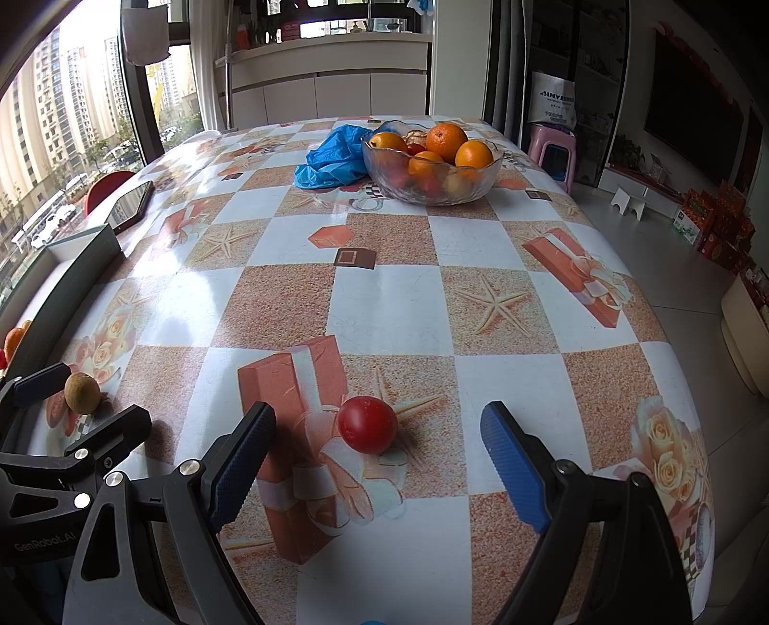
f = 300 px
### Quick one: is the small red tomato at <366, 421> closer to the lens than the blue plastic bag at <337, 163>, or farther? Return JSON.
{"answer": "closer"}

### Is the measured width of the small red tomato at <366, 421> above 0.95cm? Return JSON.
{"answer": true}

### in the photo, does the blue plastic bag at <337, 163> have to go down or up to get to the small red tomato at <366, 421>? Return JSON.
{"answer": "down"}

